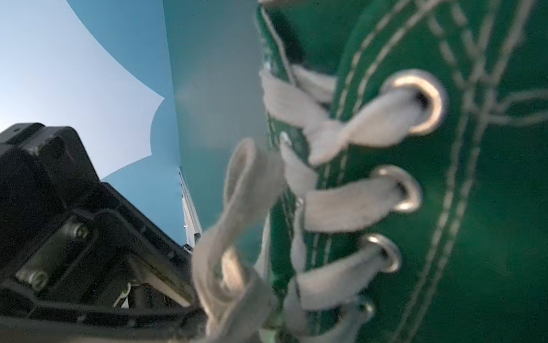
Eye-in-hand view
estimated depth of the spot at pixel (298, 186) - 8.0 centimeters
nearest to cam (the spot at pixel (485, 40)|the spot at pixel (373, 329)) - the spot at pixel (485, 40)
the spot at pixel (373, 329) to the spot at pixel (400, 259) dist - 2.1 centimeters
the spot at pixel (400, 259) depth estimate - 7.2 centimeters
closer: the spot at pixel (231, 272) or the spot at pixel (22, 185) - the spot at pixel (231, 272)
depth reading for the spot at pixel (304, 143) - 7.7 centimeters
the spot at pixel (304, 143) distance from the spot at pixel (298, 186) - 0.9 centimeters
